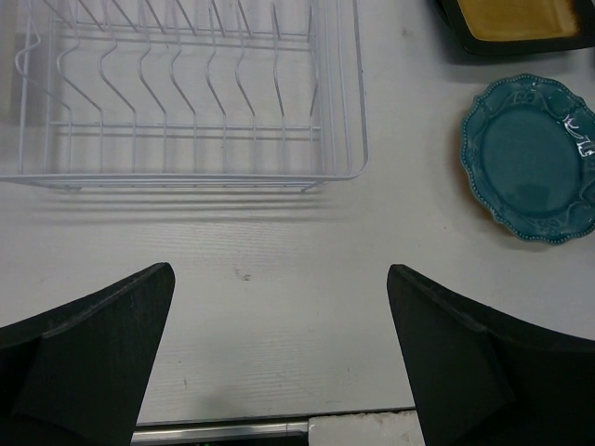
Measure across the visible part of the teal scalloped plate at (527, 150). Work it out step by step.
True span ≈ 19.5 cm
Edges: (527, 74), (527, 240)
Span in pixels = 240 − 74 = 166 px
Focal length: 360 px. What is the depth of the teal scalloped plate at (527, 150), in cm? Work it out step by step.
Distance from the camera = focal length × true span / span in pixels = 360 × 19.5 / 166 = 42.3 cm
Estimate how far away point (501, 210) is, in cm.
39.4
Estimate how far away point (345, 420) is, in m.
0.370
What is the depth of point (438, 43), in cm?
44.5
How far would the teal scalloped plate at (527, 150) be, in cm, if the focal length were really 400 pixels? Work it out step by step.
Distance from the camera = focal length × true span / span in pixels = 400 × 19.5 / 166 = 47.0 cm
